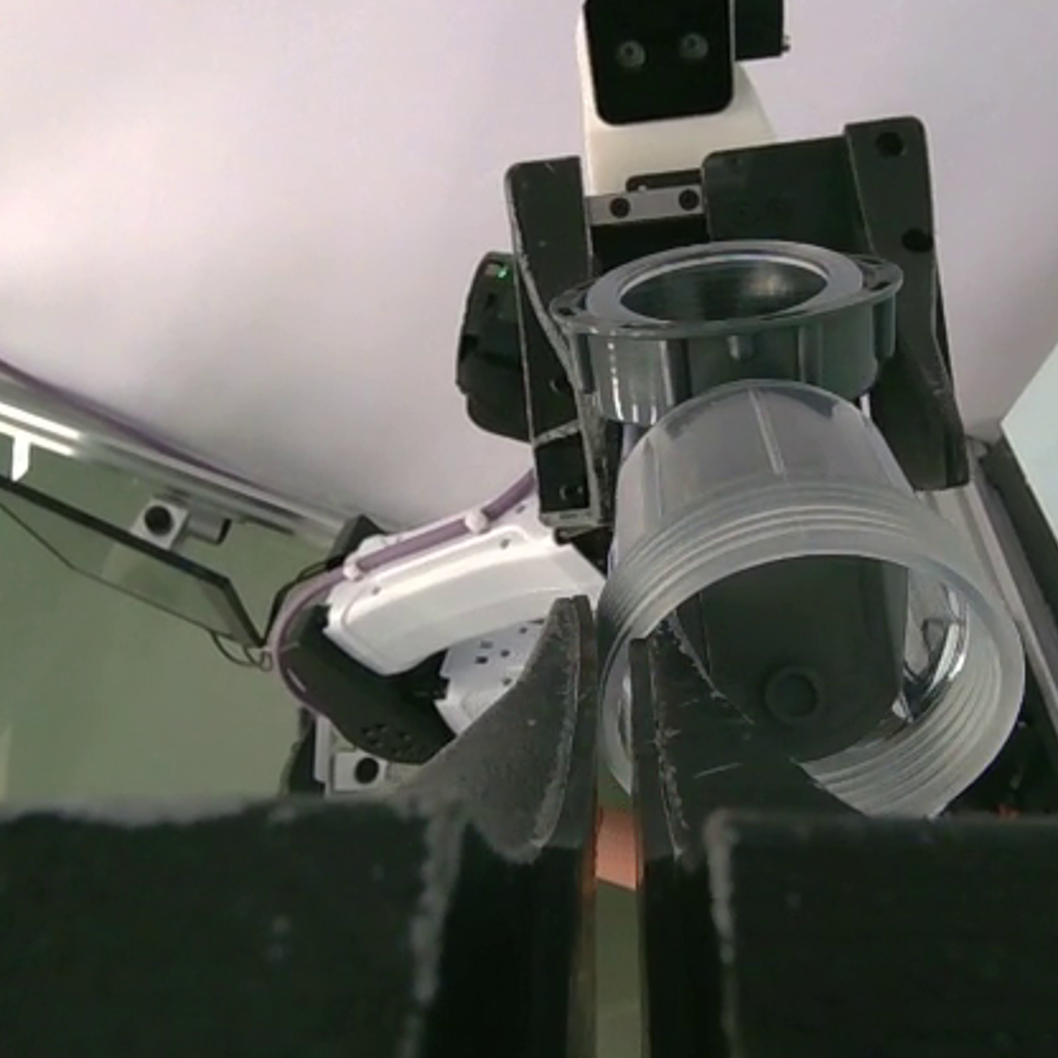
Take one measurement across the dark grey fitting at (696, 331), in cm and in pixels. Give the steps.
Actual span ~ 6.3 cm
Endpoints: (572, 347), (893, 307)
Apparent span = sqrt((893 - 572)**2 + (347 - 307)**2) = 323 px
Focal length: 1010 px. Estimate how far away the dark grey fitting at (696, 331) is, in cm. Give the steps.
Distance from the camera = focal length * actual span / apparent span = 1010 * 6.3 / 323 = 19.7 cm
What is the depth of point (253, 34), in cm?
65.8
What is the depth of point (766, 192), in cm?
28.2
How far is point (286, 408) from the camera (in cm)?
83.7
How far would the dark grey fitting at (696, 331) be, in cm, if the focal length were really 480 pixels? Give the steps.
Distance from the camera = focal length * actual span / apparent span = 480 * 6.3 / 323 = 9.4 cm
